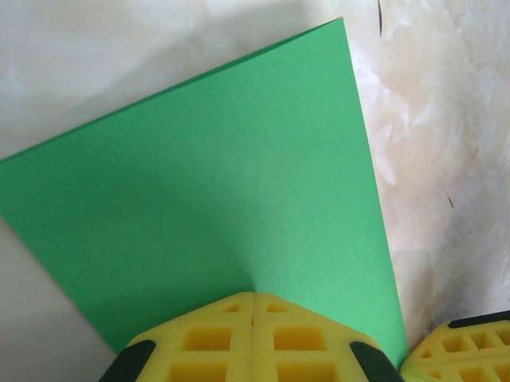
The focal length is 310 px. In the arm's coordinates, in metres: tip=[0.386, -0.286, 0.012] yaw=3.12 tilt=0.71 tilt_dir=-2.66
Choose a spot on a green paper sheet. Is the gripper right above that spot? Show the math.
Green paper sheet: pixel (227, 185)
Where the gripper would land: (251, 307)
Offset right in the image: about -0.009 m
Offset up in the image: about 0.038 m
Image right, in the arm's axes = (cos(yaw), sin(yaw)) = (cos(3.12), sin(3.12)) = (-1.000, 0.022)
Image up, in the arm's axes = (-sin(yaw), cos(yaw)) = (-0.022, -1.000)
Move = offset right * image right + offset up * image up = -0.009 * (-1.000, 0.022) + 0.038 * (-0.022, -1.000) = (0.008, -0.038) m
Goal = tip + move = (0.386, -0.286) + (0.008, -0.038) = (0.394, -0.324) m
Distance to move = sqrt(0.008^2 + (-0.038)^2) = 0.039 m
Lined up (within 0.02 m)? 0.039 >= 0.02, so no
